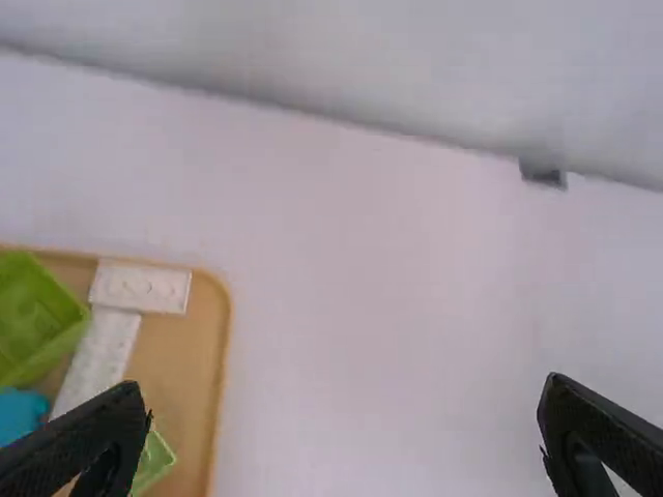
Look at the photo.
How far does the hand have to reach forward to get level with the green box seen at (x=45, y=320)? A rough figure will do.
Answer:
0.14 metres
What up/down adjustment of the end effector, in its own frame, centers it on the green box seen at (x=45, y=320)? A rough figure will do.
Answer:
down: 0.08 metres
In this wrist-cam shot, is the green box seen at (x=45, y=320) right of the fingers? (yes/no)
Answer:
no
